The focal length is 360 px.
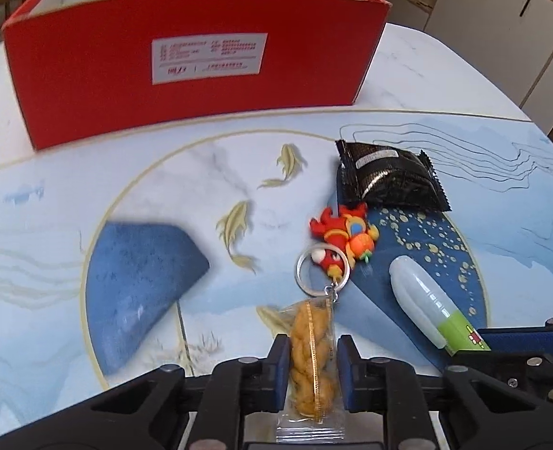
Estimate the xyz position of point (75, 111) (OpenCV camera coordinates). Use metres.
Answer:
(-0.145, -0.083, 0.218)

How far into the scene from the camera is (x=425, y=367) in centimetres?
16.9

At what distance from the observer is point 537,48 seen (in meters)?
1.43

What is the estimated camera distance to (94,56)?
0.19 m

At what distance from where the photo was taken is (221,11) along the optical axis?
201 mm

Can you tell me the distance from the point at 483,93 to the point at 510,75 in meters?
1.80

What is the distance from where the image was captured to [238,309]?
0.18m

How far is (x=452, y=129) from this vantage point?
33.1 cm

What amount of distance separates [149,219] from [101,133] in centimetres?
9.7

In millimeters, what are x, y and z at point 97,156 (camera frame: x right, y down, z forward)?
(-129, -51, 232)

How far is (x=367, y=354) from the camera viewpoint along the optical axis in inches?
6.71

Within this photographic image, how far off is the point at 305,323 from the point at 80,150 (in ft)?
0.68

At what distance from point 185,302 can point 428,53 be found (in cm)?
51.3

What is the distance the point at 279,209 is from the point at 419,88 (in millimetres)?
273

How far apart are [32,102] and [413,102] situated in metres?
0.35

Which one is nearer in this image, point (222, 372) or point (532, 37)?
point (222, 372)

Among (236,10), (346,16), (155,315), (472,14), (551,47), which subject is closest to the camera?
(155,315)

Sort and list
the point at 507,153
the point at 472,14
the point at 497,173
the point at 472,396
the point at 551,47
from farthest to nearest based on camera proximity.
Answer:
the point at 472,14
the point at 551,47
the point at 507,153
the point at 497,173
the point at 472,396

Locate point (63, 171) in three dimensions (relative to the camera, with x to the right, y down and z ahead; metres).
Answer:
(-0.152, -0.040, 0.219)

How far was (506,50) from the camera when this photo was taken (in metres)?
1.63

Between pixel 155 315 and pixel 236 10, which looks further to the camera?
pixel 236 10

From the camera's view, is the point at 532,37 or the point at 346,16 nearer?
the point at 346,16

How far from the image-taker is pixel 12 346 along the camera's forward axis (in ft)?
0.47
